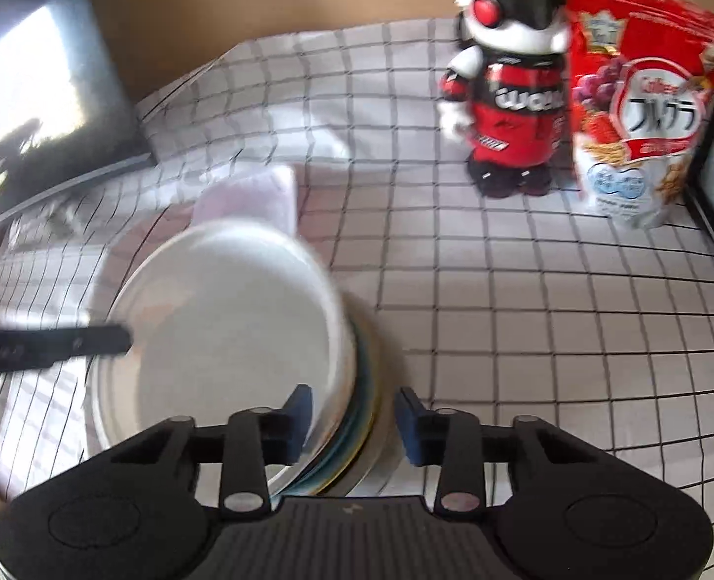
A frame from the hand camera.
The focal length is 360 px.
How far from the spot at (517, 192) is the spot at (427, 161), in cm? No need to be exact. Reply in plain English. As the crow flies, the spot at (427, 161) to the spot at (517, 192) is 11 cm.
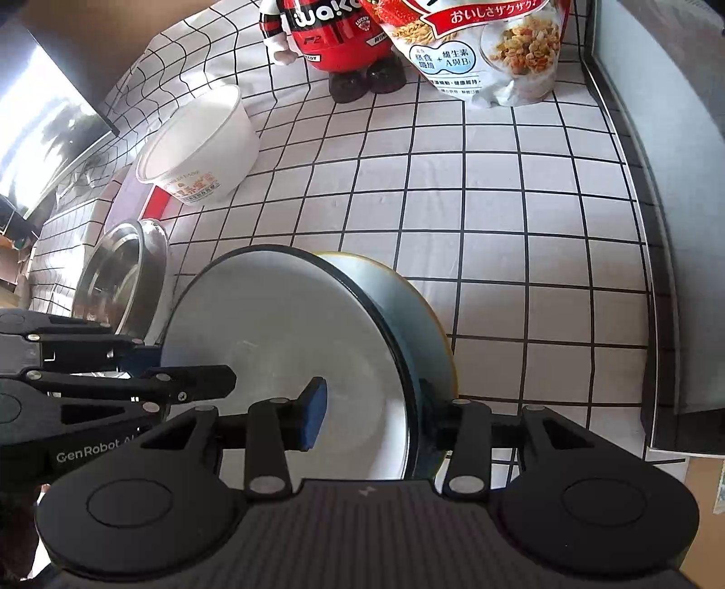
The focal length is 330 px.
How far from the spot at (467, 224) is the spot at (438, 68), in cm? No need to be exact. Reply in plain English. As the crow flies, the spot at (438, 68) to the spot at (467, 224) is 15 cm.
